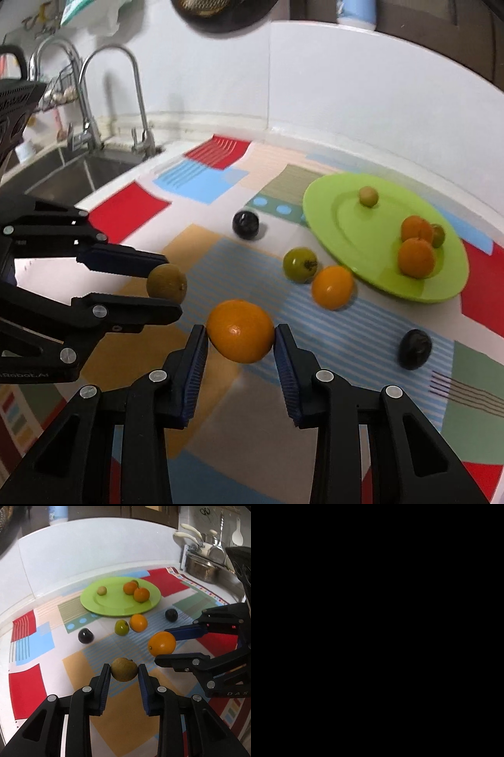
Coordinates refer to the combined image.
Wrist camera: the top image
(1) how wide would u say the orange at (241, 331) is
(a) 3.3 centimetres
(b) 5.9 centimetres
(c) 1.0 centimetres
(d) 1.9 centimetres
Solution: a
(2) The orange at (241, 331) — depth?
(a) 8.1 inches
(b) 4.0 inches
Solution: b
